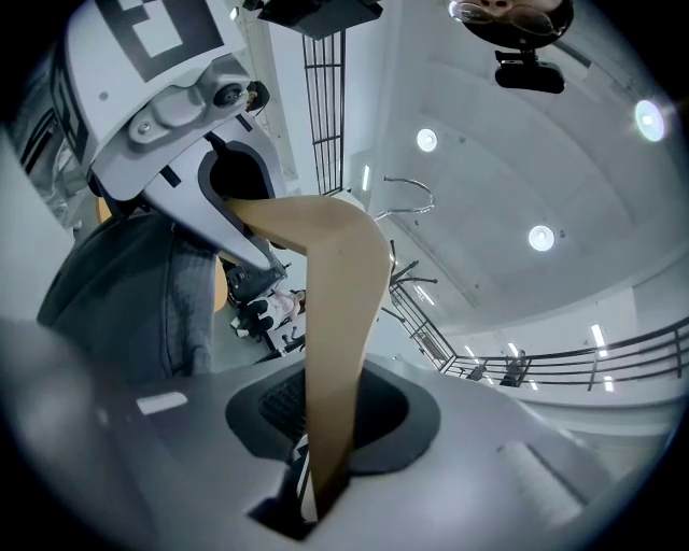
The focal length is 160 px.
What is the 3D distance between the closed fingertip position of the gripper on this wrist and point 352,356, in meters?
0.031

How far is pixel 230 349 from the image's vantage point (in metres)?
1.969

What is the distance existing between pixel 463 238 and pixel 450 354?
384.8 cm

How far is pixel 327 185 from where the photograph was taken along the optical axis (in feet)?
13.459

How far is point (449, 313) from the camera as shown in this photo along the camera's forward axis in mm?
5162

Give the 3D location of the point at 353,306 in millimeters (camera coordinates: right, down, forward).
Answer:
(6, 19, 88)

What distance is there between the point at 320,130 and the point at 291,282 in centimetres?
323.1

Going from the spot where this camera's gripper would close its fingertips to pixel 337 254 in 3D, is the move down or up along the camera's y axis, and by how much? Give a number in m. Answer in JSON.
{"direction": "up", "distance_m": 0.063}

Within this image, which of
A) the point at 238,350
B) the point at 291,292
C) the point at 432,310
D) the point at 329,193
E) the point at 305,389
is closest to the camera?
the point at 305,389

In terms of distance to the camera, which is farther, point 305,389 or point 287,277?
point 287,277

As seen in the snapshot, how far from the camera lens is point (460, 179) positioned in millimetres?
3205

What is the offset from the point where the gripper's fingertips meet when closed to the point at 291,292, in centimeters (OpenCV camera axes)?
(-96.3, 32.8, 282.6)

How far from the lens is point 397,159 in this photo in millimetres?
4009

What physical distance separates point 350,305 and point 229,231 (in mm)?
89

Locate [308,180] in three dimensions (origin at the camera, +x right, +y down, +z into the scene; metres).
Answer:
(-0.817, -2.152, 3.477)

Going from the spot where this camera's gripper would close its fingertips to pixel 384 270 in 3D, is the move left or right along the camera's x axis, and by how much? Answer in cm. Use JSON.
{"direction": "right", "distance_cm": 3.2}

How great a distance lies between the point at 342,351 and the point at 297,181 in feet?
13.168

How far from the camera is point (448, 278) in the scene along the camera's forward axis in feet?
16.388

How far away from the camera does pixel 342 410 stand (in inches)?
2.79

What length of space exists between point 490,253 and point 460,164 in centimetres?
244.1

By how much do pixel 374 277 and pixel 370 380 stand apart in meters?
0.056

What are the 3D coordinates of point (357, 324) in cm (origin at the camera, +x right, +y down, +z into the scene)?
(0.8, 2.8, 8.4)

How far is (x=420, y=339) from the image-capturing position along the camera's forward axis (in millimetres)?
4788

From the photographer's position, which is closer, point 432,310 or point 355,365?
point 355,365

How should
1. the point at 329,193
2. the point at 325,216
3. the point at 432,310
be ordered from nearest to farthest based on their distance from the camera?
the point at 325,216, the point at 329,193, the point at 432,310

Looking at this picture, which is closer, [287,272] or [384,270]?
[384,270]

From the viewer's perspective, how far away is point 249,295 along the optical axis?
2.602m
